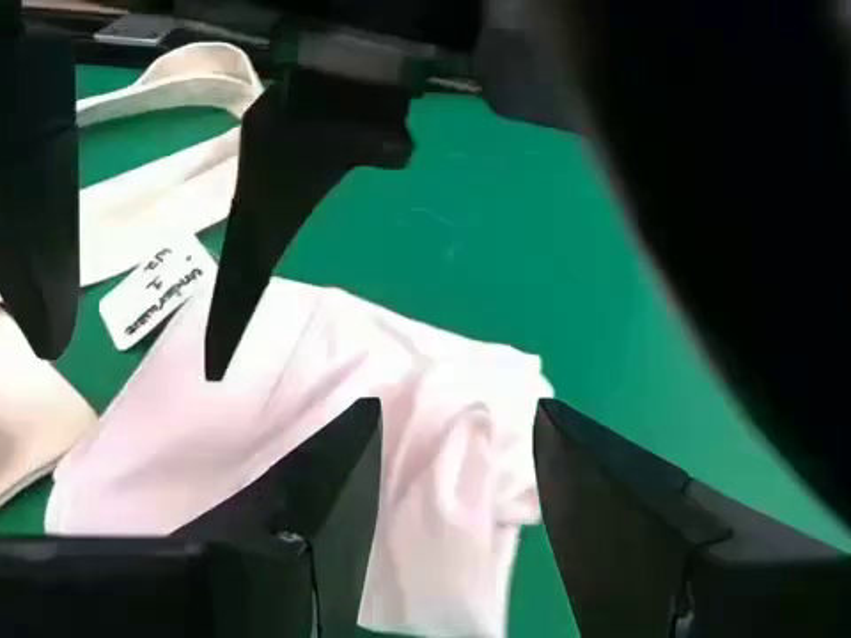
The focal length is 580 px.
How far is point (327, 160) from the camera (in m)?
0.106
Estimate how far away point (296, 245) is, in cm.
27.4
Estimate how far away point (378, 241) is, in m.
0.280
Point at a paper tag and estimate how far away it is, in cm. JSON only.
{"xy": [172, 277], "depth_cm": 24.2}
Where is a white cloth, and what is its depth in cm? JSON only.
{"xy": [192, 435], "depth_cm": 18.5}
